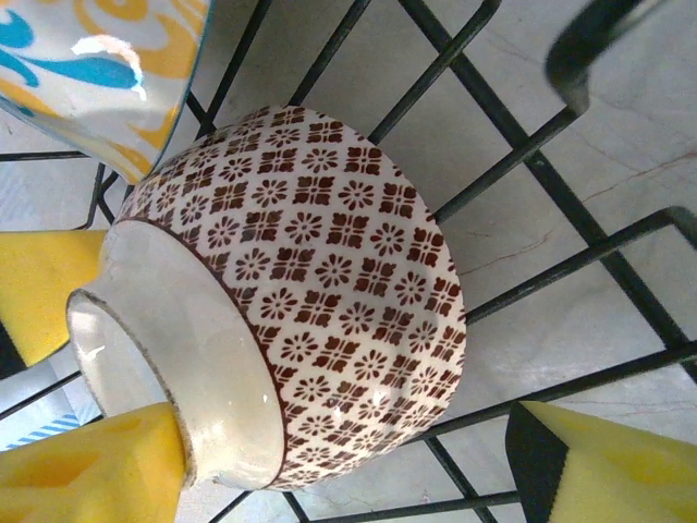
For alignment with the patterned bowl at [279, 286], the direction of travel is left.
